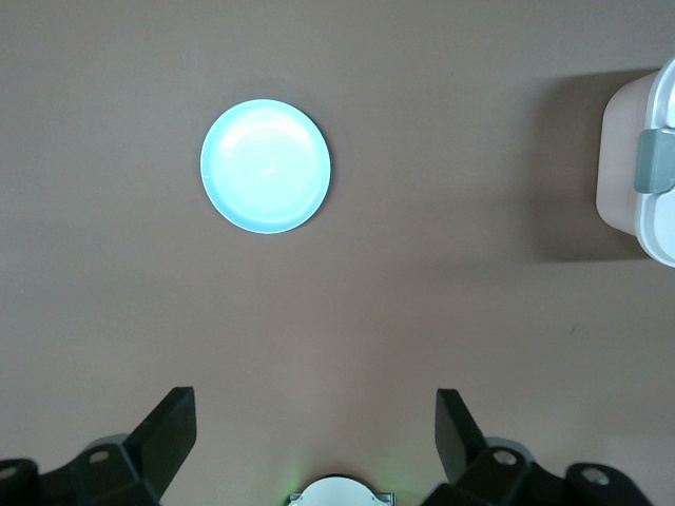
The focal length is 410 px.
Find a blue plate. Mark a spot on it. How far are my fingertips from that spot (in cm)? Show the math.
Where the fingertips would meet: pixel (315, 412), depth: about 16.4 cm
Blue plate: pixel (265, 167), depth: about 58.3 cm
Forward = object depth - fingertip depth = 58.3 - 16.4 = 41.9 cm
Right of the fingertips: about -9.7 cm
Down from the fingertips: about -19.1 cm
Distance = sqrt(forward^2 + right^2 + down^2) = sqrt(41.9^2 + (-9.7)^2 + (-19.1)^2) = 47.1 cm
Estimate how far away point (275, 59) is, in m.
0.553
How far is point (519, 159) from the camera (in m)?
0.567
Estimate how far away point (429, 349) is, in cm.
64.4
